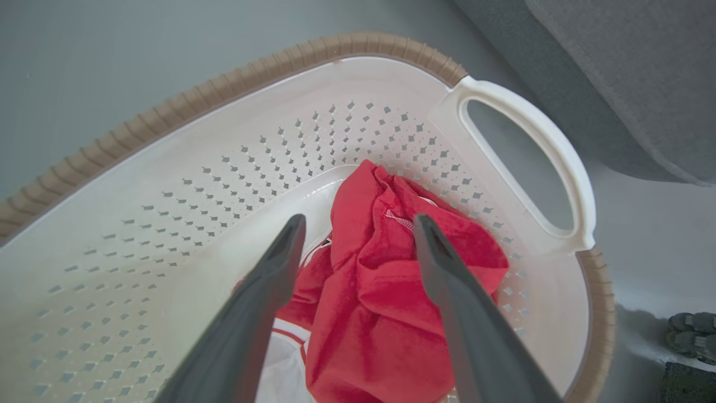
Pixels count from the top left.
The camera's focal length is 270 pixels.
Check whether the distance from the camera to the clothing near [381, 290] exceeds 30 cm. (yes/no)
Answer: no
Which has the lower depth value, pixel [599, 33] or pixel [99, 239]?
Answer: pixel [99, 239]
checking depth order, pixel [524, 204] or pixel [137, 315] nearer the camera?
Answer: pixel [524, 204]
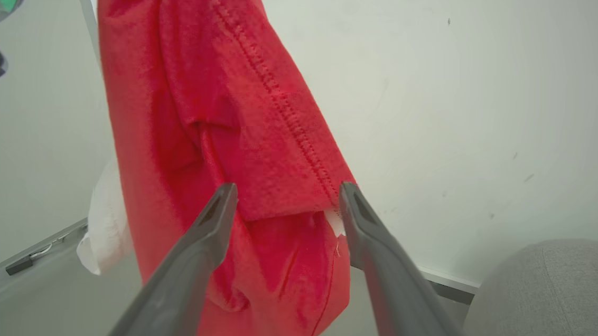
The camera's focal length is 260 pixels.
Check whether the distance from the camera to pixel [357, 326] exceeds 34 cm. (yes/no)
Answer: yes
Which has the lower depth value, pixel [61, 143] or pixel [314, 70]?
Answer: pixel [314, 70]
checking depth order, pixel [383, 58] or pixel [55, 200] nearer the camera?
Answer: pixel [383, 58]
